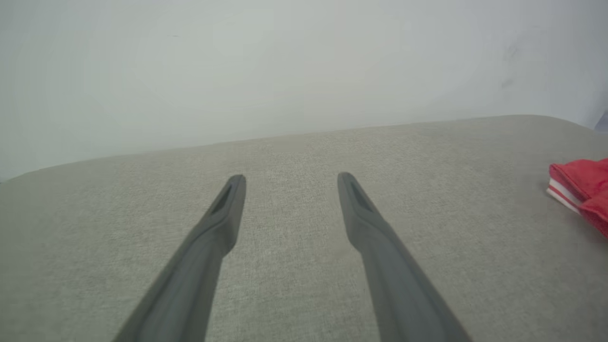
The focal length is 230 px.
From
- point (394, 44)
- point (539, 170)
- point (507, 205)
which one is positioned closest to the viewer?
point (507, 205)

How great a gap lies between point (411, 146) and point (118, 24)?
576 millimetres

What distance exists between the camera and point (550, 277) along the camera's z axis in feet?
0.57

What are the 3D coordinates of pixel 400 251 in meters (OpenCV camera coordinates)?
(0.028, 0.025, 0.066)

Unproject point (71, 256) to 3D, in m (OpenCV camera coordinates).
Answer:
(-0.212, 0.086, 0.201)

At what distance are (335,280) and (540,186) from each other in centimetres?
27.3

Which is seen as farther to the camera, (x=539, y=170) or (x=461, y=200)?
(x=539, y=170)

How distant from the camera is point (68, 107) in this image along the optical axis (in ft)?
1.62

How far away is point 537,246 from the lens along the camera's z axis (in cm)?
19.5

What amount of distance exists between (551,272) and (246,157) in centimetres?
34.3

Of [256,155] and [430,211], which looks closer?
[430,211]

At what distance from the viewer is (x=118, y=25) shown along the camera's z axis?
1.411ft

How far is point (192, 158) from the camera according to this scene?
349 millimetres

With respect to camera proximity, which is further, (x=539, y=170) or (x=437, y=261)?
(x=539, y=170)

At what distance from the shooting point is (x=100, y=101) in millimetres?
498

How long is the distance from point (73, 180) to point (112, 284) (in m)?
0.23

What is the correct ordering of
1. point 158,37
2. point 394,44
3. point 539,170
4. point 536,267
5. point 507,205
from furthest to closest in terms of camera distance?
point 394,44 > point 158,37 > point 539,170 > point 507,205 > point 536,267

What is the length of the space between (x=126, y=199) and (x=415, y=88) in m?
0.64

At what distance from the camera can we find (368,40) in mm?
516

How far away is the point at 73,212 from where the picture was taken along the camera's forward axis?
9.95 inches

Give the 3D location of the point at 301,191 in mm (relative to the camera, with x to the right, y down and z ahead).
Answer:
(-3, 33, 267)

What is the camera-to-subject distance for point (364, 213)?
0.08 meters

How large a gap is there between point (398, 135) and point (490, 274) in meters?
0.26
